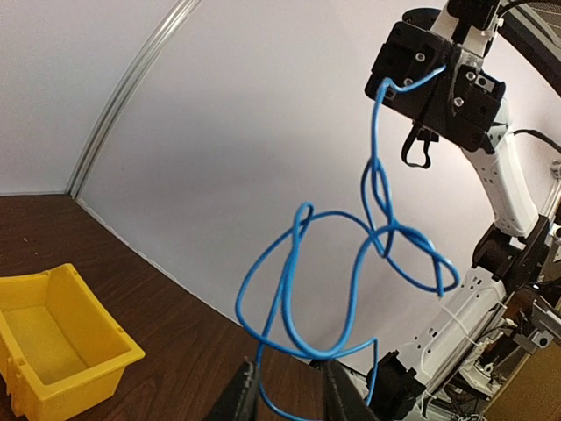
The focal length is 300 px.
Operator: Compute the depth of the yellow plastic bin located at <65, 351> in camera coordinates.
A: 45.6 cm
B: 23.8 cm
Robot: B
Operator: Compute the lateral displacement of the yellow plastic bin located at <65, 351> from the center of the fingertips.
A: 24.6 cm to the left
B: 24.6 cm to the right
Robot: A
Operator: How much do I need to move up or down, in my own frame, to center the gripper on the yellow plastic bin located at <65, 351>?
A: 14.3 cm down
B: 14.3 cm up
Robot: A
